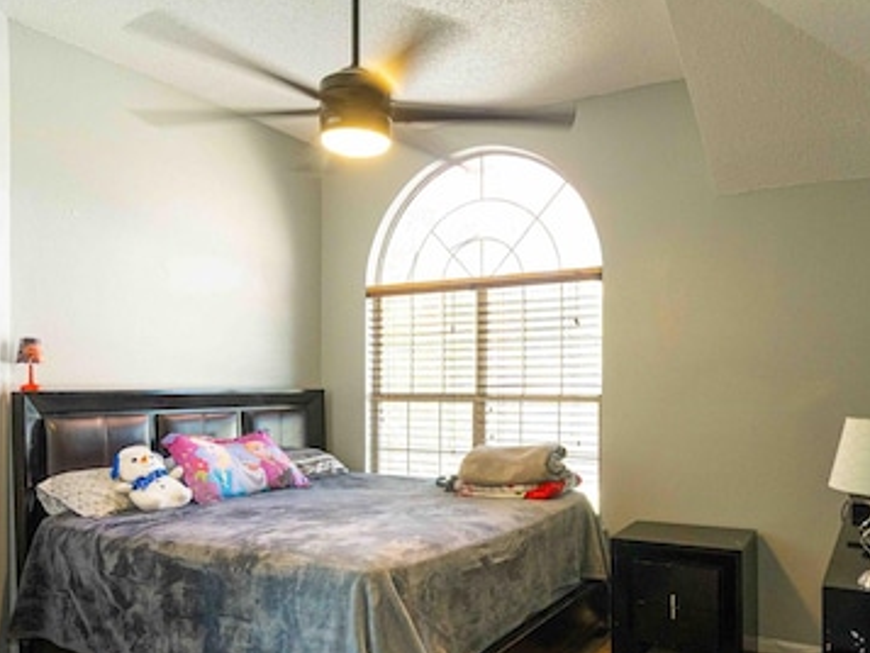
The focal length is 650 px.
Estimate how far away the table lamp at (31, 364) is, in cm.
307.7
